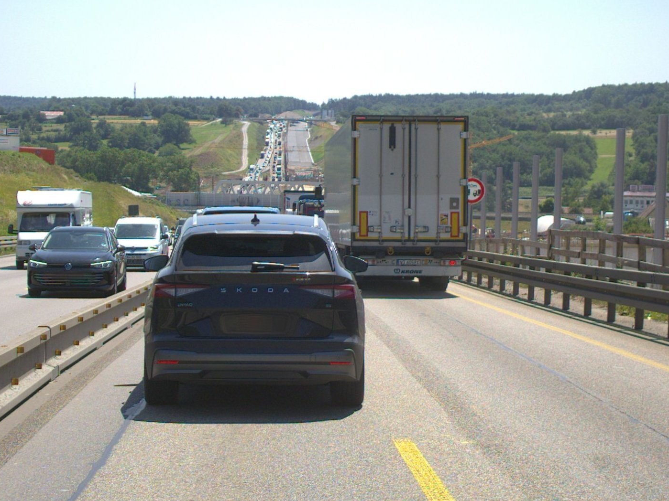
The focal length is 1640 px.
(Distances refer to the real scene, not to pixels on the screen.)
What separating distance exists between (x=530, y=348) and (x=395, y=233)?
1565cm

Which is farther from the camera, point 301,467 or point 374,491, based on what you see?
point 301,467

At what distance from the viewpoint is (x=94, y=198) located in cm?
5818

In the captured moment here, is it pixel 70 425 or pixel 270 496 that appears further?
pixel 70 425

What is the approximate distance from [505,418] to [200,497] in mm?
4633

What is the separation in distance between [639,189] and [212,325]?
118ft

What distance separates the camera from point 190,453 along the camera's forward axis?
1085cm

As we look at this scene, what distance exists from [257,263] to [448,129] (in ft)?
78.4

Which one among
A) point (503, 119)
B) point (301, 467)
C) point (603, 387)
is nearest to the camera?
point (301, 467)

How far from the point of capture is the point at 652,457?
11.3 metres

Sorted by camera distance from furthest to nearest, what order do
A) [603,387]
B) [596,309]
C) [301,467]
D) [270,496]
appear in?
[596,309], [603,387], [301,467], [270,496]

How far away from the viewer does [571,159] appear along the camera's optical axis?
5707 centimetres

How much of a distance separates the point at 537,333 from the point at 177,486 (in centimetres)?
1448

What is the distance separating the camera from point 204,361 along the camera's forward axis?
1241cm

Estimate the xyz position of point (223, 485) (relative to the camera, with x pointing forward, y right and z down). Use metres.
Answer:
(9.49, -0.64, 1.36)

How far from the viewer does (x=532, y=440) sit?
11881 millimetres

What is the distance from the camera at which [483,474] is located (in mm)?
10219

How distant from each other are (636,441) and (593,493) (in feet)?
7.95

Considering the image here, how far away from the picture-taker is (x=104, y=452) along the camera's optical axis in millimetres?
10936

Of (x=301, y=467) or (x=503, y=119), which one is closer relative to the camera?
(x=301, y=467)

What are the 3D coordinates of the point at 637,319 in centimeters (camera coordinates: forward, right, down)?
(2735, 503, 114)

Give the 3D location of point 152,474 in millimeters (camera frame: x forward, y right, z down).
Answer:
(9969, -1110, 1362)

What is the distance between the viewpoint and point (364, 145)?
36.1 m
